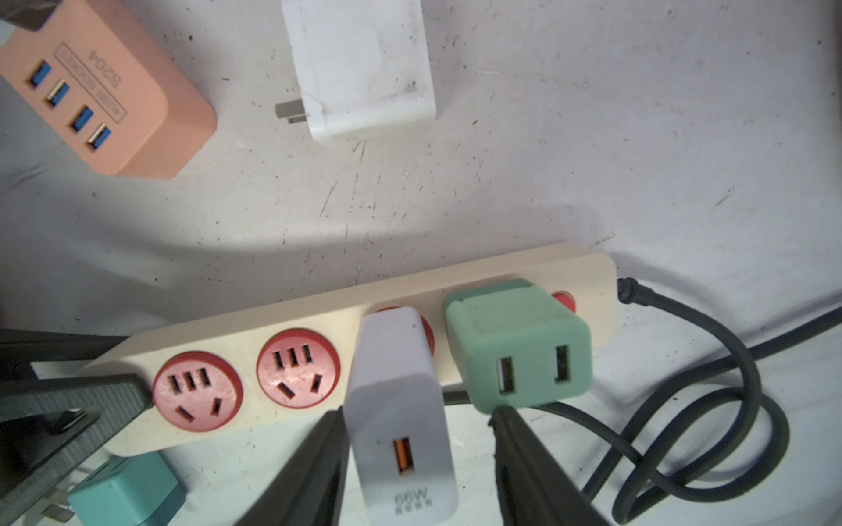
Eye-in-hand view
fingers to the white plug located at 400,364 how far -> Roughly 21 mm.
